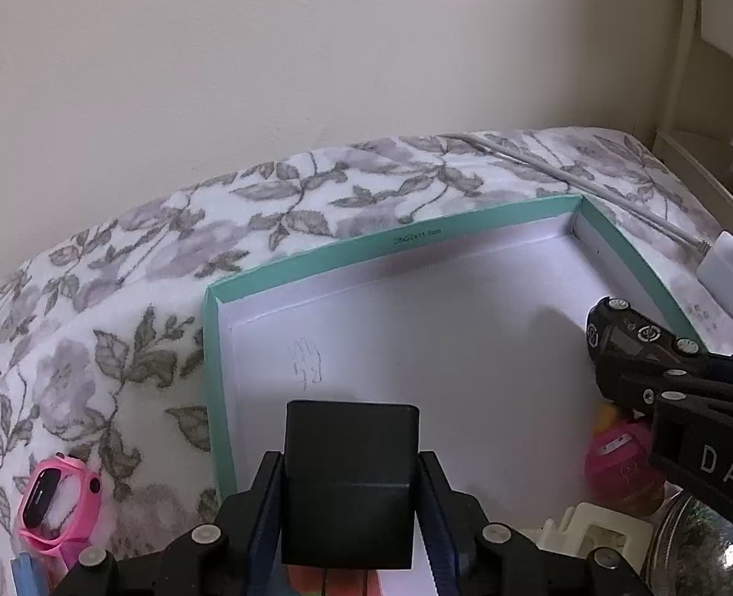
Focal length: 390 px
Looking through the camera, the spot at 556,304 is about 18.9 cm away.
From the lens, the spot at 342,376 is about 17.3 cm away.
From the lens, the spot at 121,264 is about 25.6 cm away.
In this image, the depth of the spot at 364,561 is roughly 9.3 cm.
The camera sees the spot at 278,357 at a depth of 18.3 cm.
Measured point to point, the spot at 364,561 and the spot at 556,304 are 15.9 cm apart.
